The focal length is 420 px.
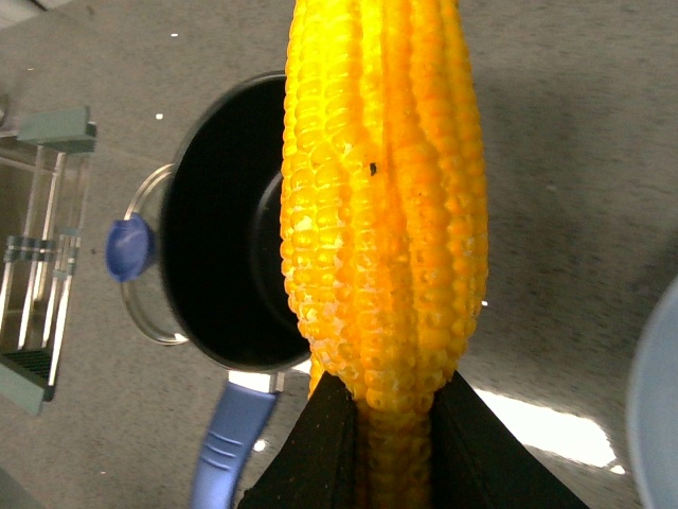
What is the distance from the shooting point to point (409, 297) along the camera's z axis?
78 millimetres

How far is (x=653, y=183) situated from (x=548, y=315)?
3.27 inches

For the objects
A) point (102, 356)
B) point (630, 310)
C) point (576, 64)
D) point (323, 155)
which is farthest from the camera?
point (102, 356)

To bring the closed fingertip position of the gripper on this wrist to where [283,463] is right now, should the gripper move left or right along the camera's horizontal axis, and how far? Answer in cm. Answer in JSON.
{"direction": "left", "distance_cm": 1.6}

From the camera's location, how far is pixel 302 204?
0.280 feet

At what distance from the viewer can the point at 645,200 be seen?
20.9cm

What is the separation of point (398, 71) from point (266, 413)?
20.0 cm

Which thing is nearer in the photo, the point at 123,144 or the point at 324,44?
the point at 324,44

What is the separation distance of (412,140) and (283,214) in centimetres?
3.1

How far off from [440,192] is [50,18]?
0.76 meters

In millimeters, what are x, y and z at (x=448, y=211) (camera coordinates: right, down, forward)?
(21, -9, 80)

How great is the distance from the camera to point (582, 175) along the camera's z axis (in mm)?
226

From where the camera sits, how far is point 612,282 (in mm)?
213

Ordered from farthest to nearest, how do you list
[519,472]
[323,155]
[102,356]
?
[102,356] > [323,155] > [519,472]

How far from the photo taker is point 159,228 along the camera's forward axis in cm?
28.2

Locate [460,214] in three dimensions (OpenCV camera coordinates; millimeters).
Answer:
(23, -9, 80)

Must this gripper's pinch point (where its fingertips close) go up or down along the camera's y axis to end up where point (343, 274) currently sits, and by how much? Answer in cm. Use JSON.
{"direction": "up", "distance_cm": 2.0}

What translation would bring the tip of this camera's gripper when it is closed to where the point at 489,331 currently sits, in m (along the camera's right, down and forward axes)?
(0.080, 0.019, 0.145)

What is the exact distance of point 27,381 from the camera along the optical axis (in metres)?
0.54

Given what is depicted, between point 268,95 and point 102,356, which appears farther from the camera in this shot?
point 102,356

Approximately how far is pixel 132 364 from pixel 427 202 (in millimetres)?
429

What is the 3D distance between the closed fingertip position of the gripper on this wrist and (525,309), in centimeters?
16.6

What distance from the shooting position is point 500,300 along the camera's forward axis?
0.24m

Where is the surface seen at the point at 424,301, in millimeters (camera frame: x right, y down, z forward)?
(16, 8, 78)

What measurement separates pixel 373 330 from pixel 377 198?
24 millimetres

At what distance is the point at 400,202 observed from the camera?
0.08 metres

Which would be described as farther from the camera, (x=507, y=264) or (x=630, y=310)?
(x=507, y=264)
